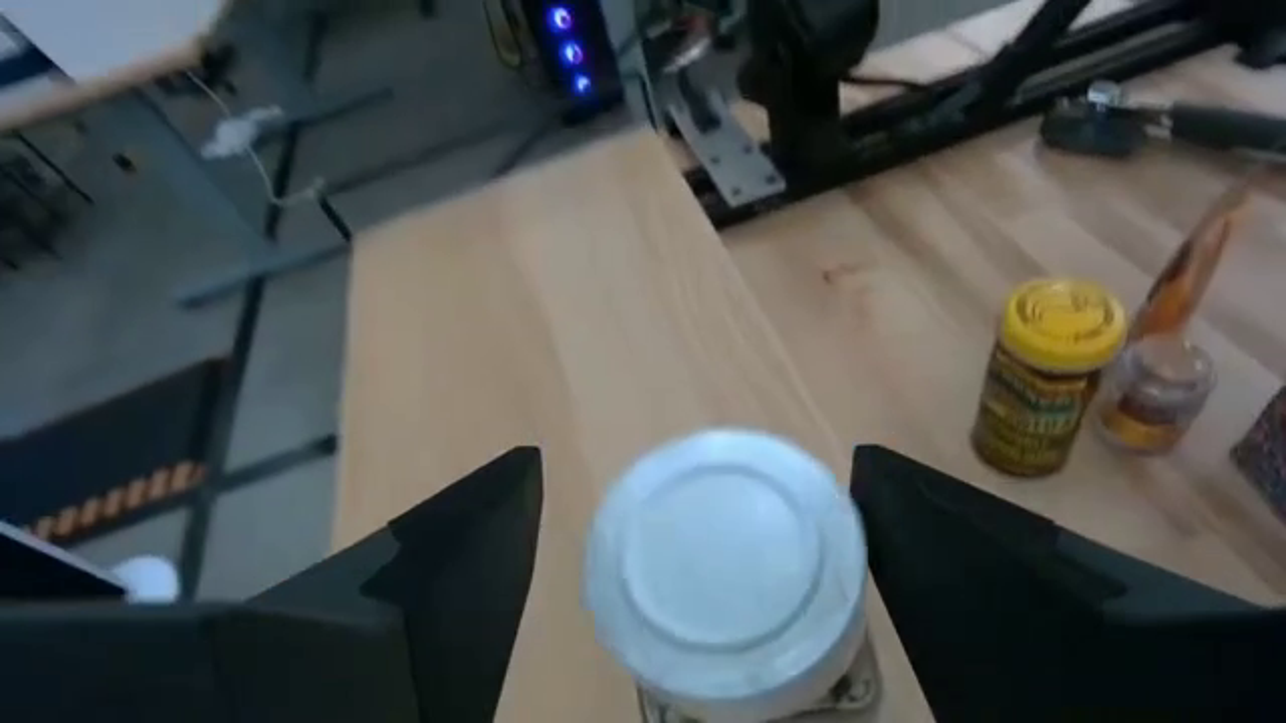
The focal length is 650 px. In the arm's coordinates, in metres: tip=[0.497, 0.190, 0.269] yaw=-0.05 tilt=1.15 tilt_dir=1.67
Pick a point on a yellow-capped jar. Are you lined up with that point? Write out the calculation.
Yellow-capped jar: pixel (1065, 324)
Going straight down, the gripper lands at: (707, 480)
Gap right in the picture ≈ 0.132 m
Gap up in the picture ≈ 0.148 m
Picture right, in the arm's axes = (cos(yaw), sin(yaw)) = (cos(-0.05), sin(-0.05)) = (0.999, -0.050)
Picture up, in the arm's axes = (-sin(yaw), cos(yaw)) = (0.050, 0.999)
Move = gap right × picture right + gap up × picture up = 0.132 × (0.999, -0.050) + 0.148 × (0.050, 0.999) = (0.139, 0.141) m
Target = tip + move = (0.497, 0.190) + (0.139, 0.141) = (0.636, 0.331) m
Length of the move = √(0.139² + 0.141²) = 0.198 m
Lined up (within 0.02 m)? 0.198 ≥ 0.02, so no
